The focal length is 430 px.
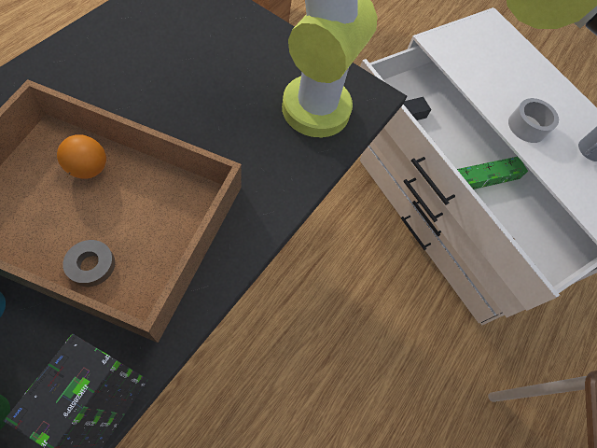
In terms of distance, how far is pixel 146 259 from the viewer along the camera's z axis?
0.70m

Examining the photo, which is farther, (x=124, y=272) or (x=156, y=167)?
(x=156, y=167)

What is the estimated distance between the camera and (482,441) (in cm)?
129.9

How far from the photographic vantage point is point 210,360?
130.8 centimetres

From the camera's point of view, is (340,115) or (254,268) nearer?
(254,268)

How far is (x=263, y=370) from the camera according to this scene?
131.4cm

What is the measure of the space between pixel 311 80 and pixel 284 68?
0.607 ft

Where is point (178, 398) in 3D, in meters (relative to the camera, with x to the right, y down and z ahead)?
(-0.349, 0.507, 1.252)

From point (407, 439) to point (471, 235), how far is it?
66.0 centimetres

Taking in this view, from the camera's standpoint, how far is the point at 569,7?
1.670 feet

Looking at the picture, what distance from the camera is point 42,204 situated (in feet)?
2.35

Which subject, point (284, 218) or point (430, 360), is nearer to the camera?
point (284, 218)

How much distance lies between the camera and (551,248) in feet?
3.50

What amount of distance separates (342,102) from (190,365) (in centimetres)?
90.0

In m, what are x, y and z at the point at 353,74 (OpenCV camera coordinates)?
(0.119, -0.328, 0.941)

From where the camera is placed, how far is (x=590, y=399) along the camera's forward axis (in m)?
0.94

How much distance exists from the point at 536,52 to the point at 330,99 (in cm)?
78.4
